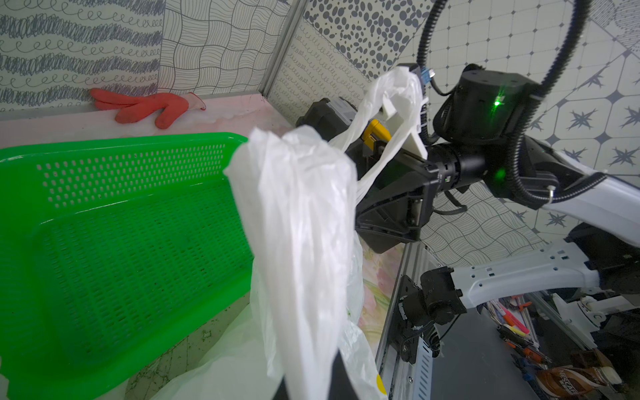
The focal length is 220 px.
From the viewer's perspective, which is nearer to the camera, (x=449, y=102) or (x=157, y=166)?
(x=449, y=102)

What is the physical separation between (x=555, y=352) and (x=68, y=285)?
1.417 m

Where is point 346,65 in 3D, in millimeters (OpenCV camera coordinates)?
(98, -376, 698)

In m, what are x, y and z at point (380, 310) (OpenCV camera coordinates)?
(0.150, 0.250, 0.516)

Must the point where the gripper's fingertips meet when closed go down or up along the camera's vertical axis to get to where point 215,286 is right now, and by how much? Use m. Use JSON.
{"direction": "down", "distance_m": 0.088}

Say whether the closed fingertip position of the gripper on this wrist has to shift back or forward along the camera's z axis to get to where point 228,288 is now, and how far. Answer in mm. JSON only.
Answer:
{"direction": "forward", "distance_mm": 188}

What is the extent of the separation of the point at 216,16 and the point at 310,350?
2.200ft

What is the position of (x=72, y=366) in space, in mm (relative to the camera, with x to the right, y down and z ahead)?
(-258, 171, 238)

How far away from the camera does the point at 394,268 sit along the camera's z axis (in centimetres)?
62.9

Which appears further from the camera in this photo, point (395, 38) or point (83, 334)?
point (395, 38)

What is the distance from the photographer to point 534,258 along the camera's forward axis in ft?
1.292

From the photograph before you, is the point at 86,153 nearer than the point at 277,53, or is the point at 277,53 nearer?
the point at 86,153

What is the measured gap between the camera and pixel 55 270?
0.904ft

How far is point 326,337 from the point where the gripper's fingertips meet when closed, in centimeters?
2.3

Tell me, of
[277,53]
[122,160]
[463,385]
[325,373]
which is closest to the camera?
[325,373]

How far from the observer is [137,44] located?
0.441m

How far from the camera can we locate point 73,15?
13.67 inches

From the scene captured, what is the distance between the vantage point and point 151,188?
15.19 inches

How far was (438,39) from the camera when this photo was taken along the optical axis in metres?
0.567

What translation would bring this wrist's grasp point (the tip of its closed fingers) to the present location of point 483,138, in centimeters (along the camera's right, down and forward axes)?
(17.3, -10.4, 13.6)

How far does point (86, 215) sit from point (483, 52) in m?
0.837

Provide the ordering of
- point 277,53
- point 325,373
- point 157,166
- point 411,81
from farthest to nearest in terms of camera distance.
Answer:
1. point 277,53
2. point 157,166
3. point 411,81
4. point 325,373

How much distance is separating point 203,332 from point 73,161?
270 millimetres

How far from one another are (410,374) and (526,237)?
0.507 meters

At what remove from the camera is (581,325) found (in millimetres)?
970

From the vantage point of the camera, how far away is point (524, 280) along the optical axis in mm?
388

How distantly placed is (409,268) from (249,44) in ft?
2.551
